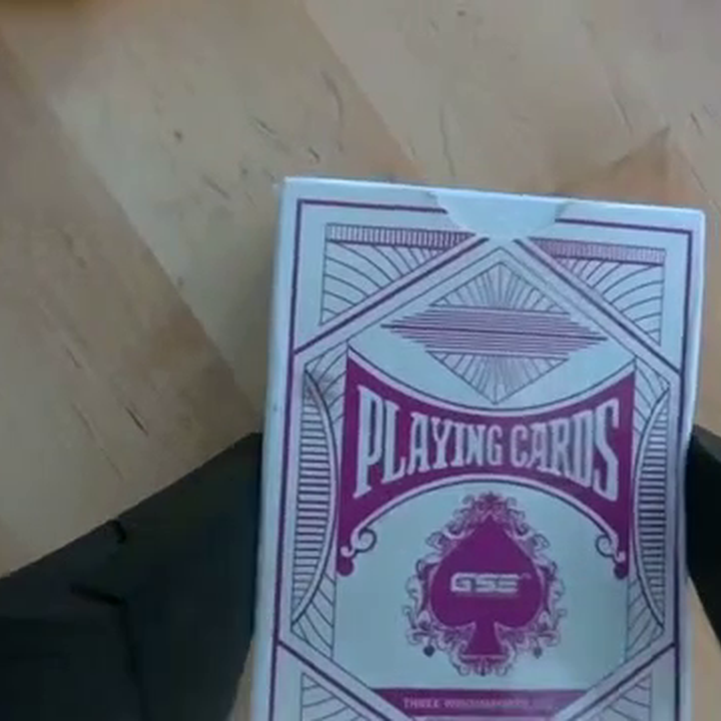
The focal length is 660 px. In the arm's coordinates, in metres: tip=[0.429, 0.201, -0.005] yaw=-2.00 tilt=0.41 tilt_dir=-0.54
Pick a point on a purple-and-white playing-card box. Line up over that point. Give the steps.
Purple-and-white playing-card box: pixel (487, 317)
Spot straight below the gripper: (486, 466)
Offset right in the picture ≈ -0.003 m
Offset up in the picture ≈ 0.023 m
Picture right, in the arm's axes = (cos(yaw), sin(yaw)) = (cos(-2.00), sin(-2.00)) = (-0.416, -0.909)
Picture up, in the arm's axes = (-sin(yaw), cos(yaw)) = (0.909, -0.416)
Move = offset right × picture right + offset up × picture up = -0.003 × (-0.416, -0.909) + 0.023 × (0.909, -0.416) = (0.022, -0.007) m
New position = tip + move = (0.429, 0.201) + (0.022, -0.007) = (0.451, 0.194) m
Length of the move = √(0.022² + (-0.007)²) = 0.023 m
Lined up before the move (within 0.02 m)? 0.023 ≥ 0.02, so no
